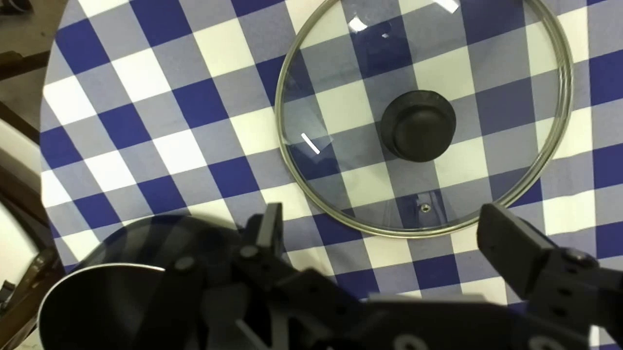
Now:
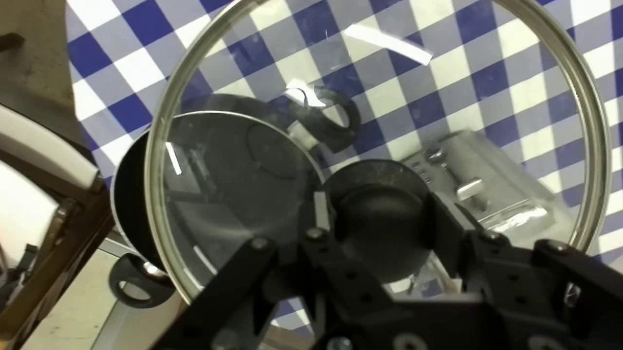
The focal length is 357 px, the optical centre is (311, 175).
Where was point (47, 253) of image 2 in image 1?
[23, 294]
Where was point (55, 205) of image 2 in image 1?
[35, 253]
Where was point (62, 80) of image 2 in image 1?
hidden
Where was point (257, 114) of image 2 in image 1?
out of view
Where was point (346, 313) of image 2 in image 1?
on the gripper
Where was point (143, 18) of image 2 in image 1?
[121, 123]
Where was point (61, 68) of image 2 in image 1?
hidden
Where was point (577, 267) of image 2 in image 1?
on the gripper
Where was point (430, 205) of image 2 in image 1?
moved
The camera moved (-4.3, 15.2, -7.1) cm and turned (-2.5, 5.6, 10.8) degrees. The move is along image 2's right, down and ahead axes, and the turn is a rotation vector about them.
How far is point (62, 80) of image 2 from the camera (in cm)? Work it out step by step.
Same point in image 1: hidden, so can't triangulate
Depth: about 114.5 cm
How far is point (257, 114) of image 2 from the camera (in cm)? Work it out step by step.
Same point in image 1: out of view, so can't triangulate
Depth: about 21.5 cm
